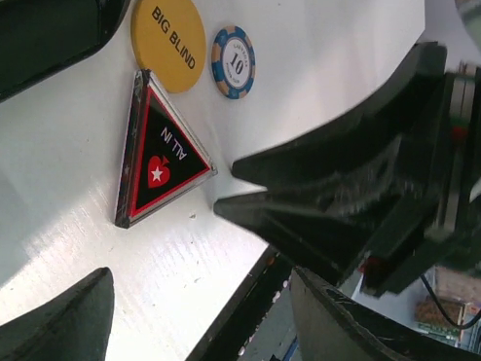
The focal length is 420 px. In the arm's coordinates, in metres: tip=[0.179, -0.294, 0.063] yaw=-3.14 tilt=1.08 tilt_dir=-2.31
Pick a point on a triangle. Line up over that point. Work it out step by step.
Triangle: at (166, 165)
Spot straight below the gripper: (101, 253)
Offset right in the image ≈ 0.033 m
Offset up in the image ≈ 0.038 m
Image right, in the arm's axes = (cos(yaw), sin(yaw)) = (cos(-3.14), sin(-3.14)) = (-1.000, -0.002)
Image up, in the arm's axes = (-sin(yaw), cos(yaw)) = (0.002, -1.000)
Move = offset right × image right + offset up × image up = 0.033 × (-1.000, -0.002) + 0.038 × (0.002, -1.000) = (-0.033, -0.038) m
Goal = tip + move = (0.179, -0.294) + (-0.033, -0.038) = (0.146, -0.332) m
Length of the move = √((-0.033)² + (-0.038)²) = 0.050 m
Lined up before moving (within 0.02 m)? 0.050 ≥ 0.02, so no
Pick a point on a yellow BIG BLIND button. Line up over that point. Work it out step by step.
Yellow BIG BLIND button: at (166, 25)
Spot straight below the gripper: (101, 253)
Offset right in the image ≈ 0.037 m
Offset up in the image ≈ 0.102 m
Image right, in the arm's axes = (cos(yaw), sin(yaw)) = (cos(-3.14), sin(-3.14)) = (-1.000, -0.002)
Image up, in the arm's axes = (-sin(yaw), cos(yaw)) = (0.002, -1.000)
Move = offset right × image right + offset up × image up = 0.037 × (-1.000, -0.002) + 0.102 × (0.002, -1.000) = (-0.037, -0.102) m
Goal = tip + move = (0.179, -0.294) + (-0.037, -0.102) = (0.142, -0.396) m
Length of the move = √((-0.037)² + (-0.102)²) = 0.109 m
Lined up before moving (within 0.02 m)? 0.109 ≥ 0.02, so no
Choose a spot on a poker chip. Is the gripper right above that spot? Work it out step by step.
Poker chip: at (231, 54)
Spot straight below the gripper: (101, 253)
Offset right in the image ≈ 0.093 m
Offset up in the image ≈ 0.100 m
Image right, in the arm's axes = (cos(yaw), sin(yaw)) = (cos(-3.14), sin(-3.14)) = (-1.000, -0.002)
Image up, in the arm's axes = (-sin(yaw), cos(yaw)) = (0.002, -1.000)
Move = offset right × image right + offset up × image up = 0.093 × (-1.000, -0.002) + 0.100 × (0.002, -1.000) = (-0.093, -0.100) m
Goal = tip + move = (0.179, -0.294) + (-0.093, -0.100) = (0.086, -0.394) m
Length of the move = √((-0.093)² + (-0.100)²) = 0.137 m
Lined up (within 0.02 m)? 0.137 ≥ 0.02, so no
